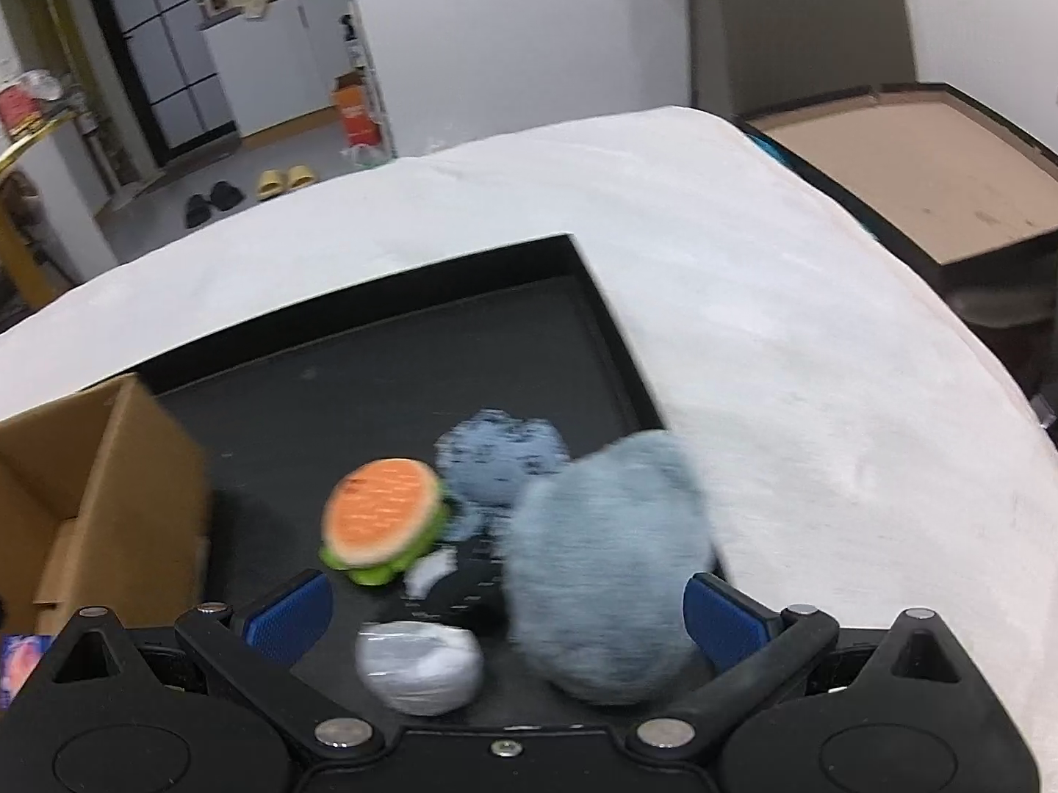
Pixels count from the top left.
the grey plush seen at (607, 540) to the black tray seen at (289, 398) straight line (meters) ... 0.239
the grey plush breadth (meters) ... 0.067
